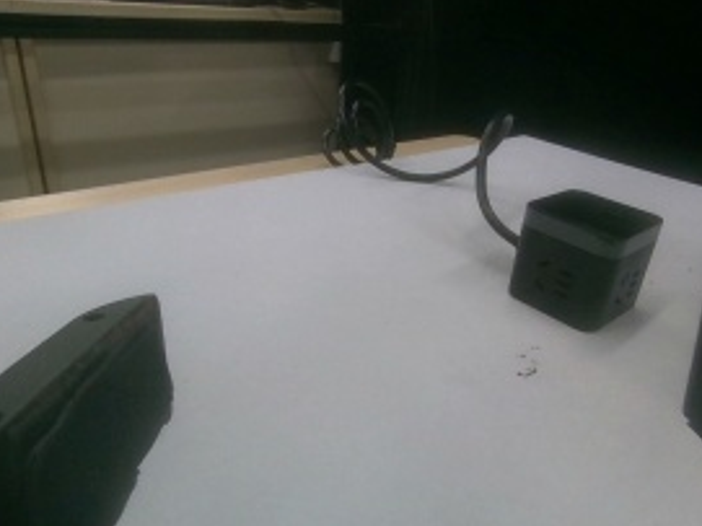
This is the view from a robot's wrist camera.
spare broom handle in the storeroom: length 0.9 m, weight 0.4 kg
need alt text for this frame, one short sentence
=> A dark cube-shaped power outlet with a cord sits on a white tabletop.
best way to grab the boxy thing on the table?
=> Grip opposite side faces, keep clear of the cord.
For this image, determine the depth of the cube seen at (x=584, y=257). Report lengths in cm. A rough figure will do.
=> 29 cm
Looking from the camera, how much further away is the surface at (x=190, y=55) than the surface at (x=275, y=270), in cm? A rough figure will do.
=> 121 cm
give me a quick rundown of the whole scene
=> A white work surface holds a dark cube with socket slots on its sides, and its cord runs back to a loose coil near the far edge. Dark gripper fingers show at the left and right edges, and there are a few small dark marks on the surface. Behind the table are pale panels on the left and a dark area on the right.
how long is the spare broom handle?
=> 0.9 m
